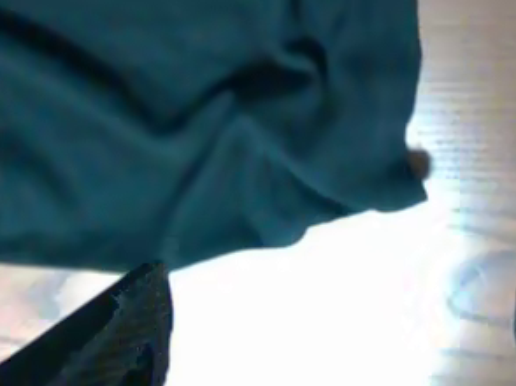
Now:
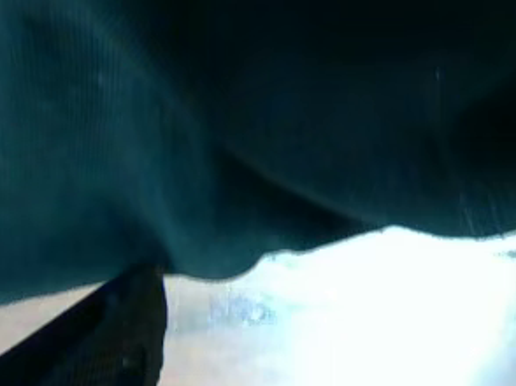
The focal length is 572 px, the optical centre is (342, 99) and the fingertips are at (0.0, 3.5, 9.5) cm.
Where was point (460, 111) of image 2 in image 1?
[385, 167]
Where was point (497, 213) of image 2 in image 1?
[399, 200]
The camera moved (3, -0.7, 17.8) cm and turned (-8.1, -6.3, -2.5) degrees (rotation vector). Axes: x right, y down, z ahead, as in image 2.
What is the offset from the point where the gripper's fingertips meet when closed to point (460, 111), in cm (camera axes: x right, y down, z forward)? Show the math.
In image 1: (385, 167)
Lens distortion: small
Without the rotation = (385, 167) rotated by (8.1, 6.3, 2.5) degrees = (447, 89)
Shift in y = 89 - 111 = -22 px
Pixels from centre = 89 - 99 = -10 px
Depth = (focal length × move down - pixels from centre × move ahead) / shift = (572 × (-0.7) - (-10) × 17.8) / (-22) = (-400.4 - (-178)) / (-22) = -222.4 / (-22) = 10.1 cm
Right of the camera = (x - centre x) × depth / focal length = (460 - 342) × 10.1 / 572 = 2.1 cm
Down from the camera = (y - centre y) × depth / focal length = (111 - 99) × 10.1 / 572 = 0.2 cm
From the fingertips = (right, down, depth) - fingertips = (2.1, 0.2, 10.1) - (0.0, 3.5, 9.5) = (2.1, -3.3, 0.6) cm
Between the fingers? no
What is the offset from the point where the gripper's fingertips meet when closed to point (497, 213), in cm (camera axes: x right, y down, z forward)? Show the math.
In image 1: (399, 200)
Lens distortion: small
Without the rotation = (399, 200) rotated by (8.1, 6.3, 2.5) degrees = (459, 123)
Shift in y = 123 - 213 = -90 px
Pixels from centre = 123 - 99 = 24 px
Depth = (focal length × move down - pixels from centre × move ahead) / shift = (572 × (-0.7) - 24 × 17.8) / (-90) = (-400.4 - 427.2) / (-90) = -827.6 / (-90) = 9.2 cm
Right of the camera = (x - centre x) × depth / focal length = (497 - 342) × 9.2 / 572 = 2.5 cm
Down from the camera = (y - centre y) × depth / focal length = (213 - 99) × 9.2 / 572 = 1.8 cm
From the fingertips = (right, down, depth) - fingertips = (2.5, 1.8, 9.2) - (0.0, 3.5, 9.5) = (2.5, -1.7, -0.3) cm
Between the fingers? maybe
